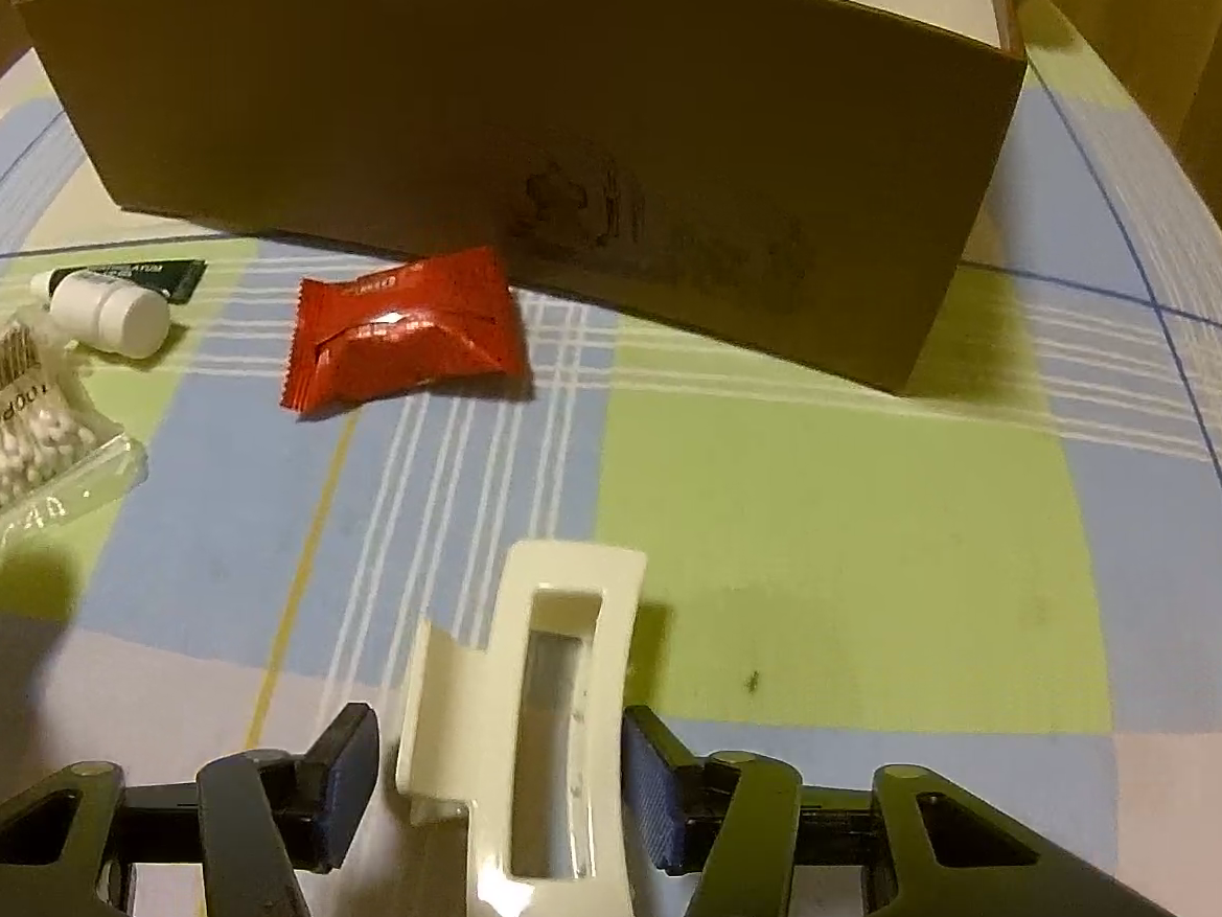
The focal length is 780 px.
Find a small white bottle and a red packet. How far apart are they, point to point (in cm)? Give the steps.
Small white bottle: at (106, 314), depth ≈ 25.2 cm
Red packet: at (401, 328), depth ≈ 22.5 cm
Difference across the image ≈ 11.6 cm
Depth difference = 25.2 - 22.5 = 2.7 cm
Straight-line distance = sqrt(difference across the image^2 + depth difference^2) = sqrt(11.6^2 + 2.7^2) = 11.9 cm
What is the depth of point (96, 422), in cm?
24.7
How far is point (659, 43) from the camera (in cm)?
15.5
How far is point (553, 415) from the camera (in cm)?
22.9
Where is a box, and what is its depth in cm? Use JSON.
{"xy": [744, 130], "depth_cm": 16.7}
